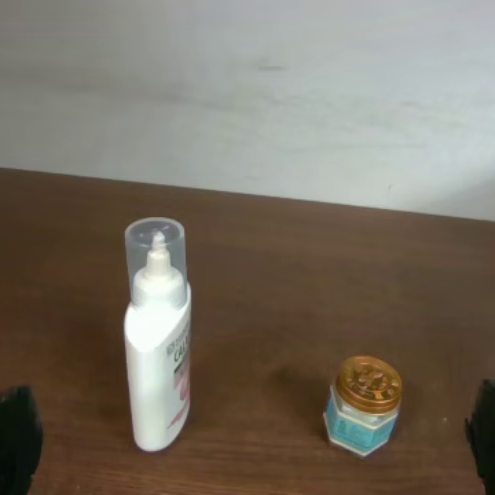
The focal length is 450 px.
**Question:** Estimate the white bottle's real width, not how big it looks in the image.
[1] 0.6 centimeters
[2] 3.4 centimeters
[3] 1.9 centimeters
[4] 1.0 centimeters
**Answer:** [2] 3.4 centimeters

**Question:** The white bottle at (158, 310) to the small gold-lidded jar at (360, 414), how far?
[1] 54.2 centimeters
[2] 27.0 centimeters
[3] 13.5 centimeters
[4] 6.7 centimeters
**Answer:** [3] 13.5 centimeters

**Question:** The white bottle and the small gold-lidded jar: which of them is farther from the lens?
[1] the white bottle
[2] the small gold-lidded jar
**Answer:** [2] the small gold-lidded jar

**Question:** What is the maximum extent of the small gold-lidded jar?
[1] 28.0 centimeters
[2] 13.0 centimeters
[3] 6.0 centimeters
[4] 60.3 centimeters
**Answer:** [3] 6.0 centimeters

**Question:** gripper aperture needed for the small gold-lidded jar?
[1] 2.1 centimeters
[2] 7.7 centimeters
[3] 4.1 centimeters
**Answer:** [3] 4.1 centimeters

